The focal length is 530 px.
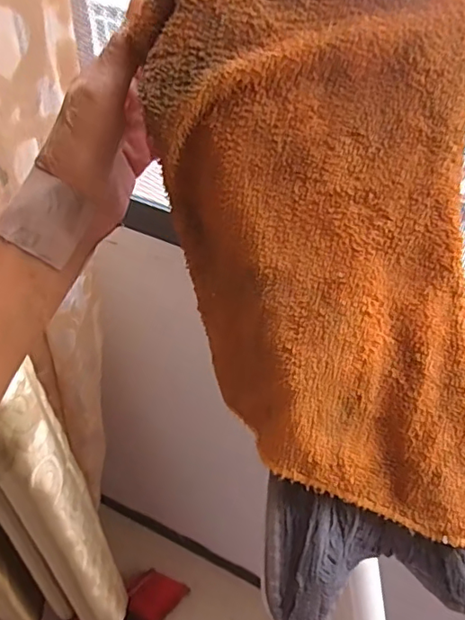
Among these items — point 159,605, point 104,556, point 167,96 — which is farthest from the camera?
point 159,605

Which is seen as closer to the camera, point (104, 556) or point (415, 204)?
point (415, 204)

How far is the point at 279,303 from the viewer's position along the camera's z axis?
0.258m

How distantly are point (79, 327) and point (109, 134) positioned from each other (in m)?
0.463

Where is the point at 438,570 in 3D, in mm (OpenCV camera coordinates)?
(113, 142, 274)

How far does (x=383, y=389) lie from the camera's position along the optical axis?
0.869 ft

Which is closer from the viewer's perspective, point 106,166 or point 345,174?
point 345,174

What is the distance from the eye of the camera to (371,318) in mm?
257

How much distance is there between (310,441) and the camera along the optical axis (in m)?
0.260

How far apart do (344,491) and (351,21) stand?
22.9 cm

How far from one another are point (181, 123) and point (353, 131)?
0.266 feet

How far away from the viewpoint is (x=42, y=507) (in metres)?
0.741

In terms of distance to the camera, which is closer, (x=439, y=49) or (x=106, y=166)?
(x=439, y=49)

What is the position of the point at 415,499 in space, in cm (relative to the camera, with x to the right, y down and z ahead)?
(9.7, 10.1, 26.9)

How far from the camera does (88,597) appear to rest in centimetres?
97.2

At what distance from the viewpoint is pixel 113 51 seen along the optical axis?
0.278m

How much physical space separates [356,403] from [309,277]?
6.8 centimetres

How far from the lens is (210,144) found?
0.260m

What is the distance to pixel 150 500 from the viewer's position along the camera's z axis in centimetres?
128.6

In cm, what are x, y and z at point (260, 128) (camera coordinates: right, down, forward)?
(1.4, -8.4, 25.5)

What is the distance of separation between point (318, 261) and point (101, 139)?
0.419 feet

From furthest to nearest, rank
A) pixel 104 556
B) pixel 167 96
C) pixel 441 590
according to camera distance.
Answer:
pixel 104 556, pixel 441 590, pixel 167 96

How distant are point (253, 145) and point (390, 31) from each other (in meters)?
0.081
